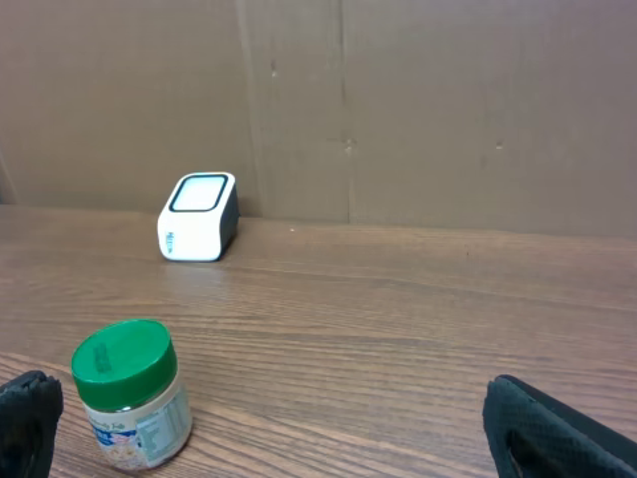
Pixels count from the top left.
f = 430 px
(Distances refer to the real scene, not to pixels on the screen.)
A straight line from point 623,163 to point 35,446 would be 61.1 cm long.
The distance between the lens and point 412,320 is 42.8 cm.
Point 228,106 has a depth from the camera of 64.2 cm.
